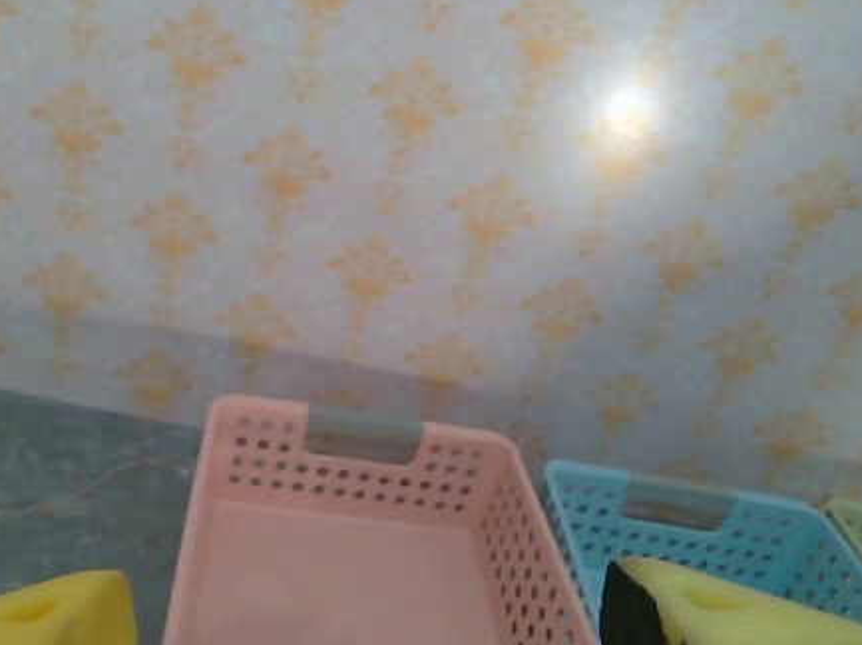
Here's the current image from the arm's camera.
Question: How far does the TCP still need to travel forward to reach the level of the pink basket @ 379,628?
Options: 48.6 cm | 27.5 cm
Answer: 27.5 cm

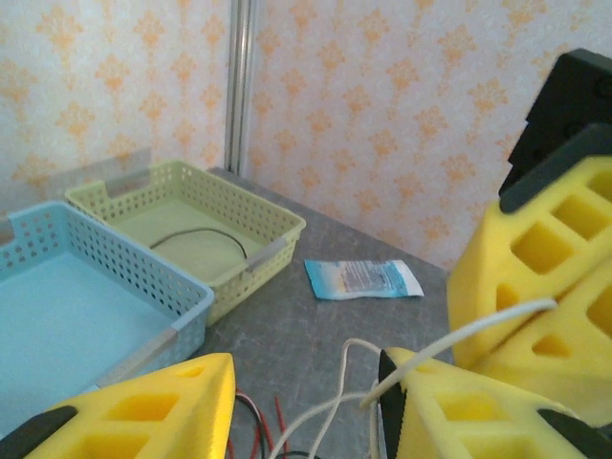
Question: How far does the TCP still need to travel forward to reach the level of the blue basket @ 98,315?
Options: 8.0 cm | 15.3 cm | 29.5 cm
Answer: 29.5 cm

